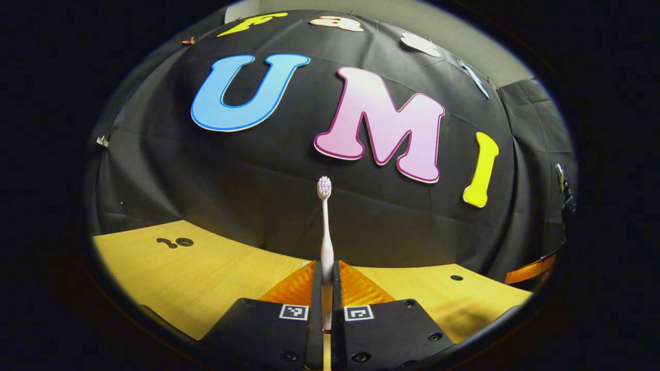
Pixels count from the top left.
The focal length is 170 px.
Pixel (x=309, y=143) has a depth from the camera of 36.7 centimetres.
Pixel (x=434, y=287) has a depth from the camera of 31.7 centimetres.
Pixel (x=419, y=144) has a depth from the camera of 38.0 centimetres.
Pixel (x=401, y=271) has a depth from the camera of 43.4 centimetres.
